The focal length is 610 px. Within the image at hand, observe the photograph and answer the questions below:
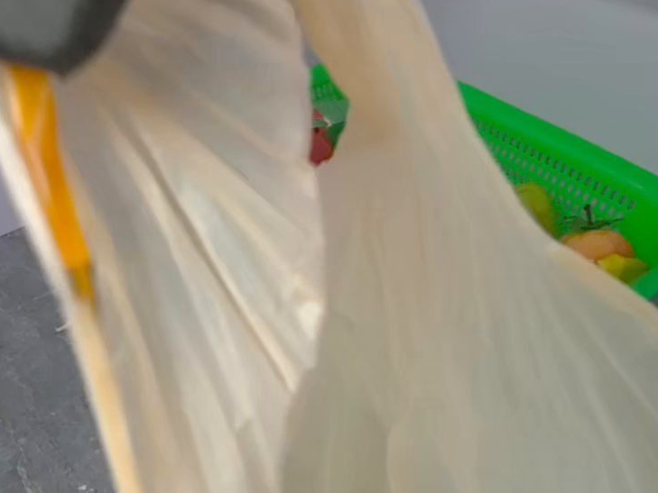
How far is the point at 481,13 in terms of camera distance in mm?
702

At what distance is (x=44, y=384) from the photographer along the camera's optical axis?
1.535 feet

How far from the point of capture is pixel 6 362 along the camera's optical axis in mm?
482

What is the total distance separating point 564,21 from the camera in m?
0.636

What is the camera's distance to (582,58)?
2.079 feet

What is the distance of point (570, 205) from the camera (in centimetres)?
56.1

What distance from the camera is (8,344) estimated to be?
1.634 ft

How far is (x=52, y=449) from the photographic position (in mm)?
425

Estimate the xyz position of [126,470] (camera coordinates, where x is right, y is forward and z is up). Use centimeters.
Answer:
(-2.2, 6.1, -2.3)

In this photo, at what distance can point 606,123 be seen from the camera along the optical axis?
2.080 feet

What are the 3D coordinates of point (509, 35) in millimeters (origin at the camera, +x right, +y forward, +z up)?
(169, 683, 195)
